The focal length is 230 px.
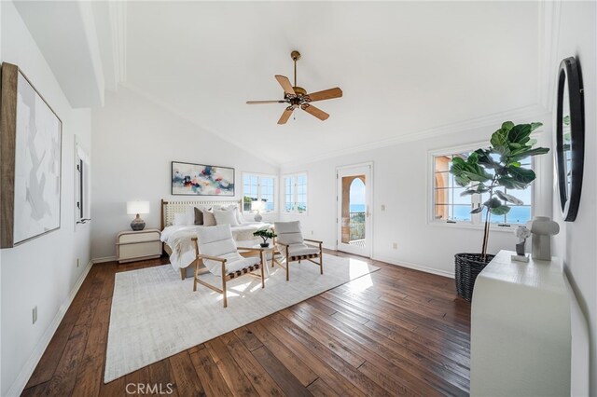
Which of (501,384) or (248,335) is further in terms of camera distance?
(248,335)

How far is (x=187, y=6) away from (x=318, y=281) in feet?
12.7

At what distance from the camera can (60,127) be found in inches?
89.6

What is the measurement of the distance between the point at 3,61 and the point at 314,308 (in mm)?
3043

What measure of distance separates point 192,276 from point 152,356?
191 cm

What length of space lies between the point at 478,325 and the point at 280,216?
6.19m

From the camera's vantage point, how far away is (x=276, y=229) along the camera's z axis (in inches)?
158

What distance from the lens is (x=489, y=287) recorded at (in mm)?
1177

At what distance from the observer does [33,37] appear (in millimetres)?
1599

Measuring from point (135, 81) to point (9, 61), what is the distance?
12.3 feet

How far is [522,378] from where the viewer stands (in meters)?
1.05

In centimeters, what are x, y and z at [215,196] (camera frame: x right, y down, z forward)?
(-217, -6, 591)

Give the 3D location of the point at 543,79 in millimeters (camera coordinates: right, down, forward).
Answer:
(2685, -1304, 2500)

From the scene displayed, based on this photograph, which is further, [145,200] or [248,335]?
[145,200]

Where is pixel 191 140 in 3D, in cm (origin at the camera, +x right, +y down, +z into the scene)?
(-261, -142, 556)

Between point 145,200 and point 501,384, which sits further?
point 145,200

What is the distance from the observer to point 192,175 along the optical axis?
5.56 meters

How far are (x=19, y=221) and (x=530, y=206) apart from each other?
16.5 ft

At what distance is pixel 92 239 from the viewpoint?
4.42 metres

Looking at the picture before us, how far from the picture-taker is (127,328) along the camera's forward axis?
2193 millimetres

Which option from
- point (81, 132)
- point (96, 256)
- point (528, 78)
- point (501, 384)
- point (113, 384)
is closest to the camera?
point (501, 384)

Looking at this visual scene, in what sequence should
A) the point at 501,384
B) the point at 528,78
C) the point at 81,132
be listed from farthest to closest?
the point at 81,132 → the point at 528,78 → the point at 501,384

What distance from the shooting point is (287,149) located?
237 inches
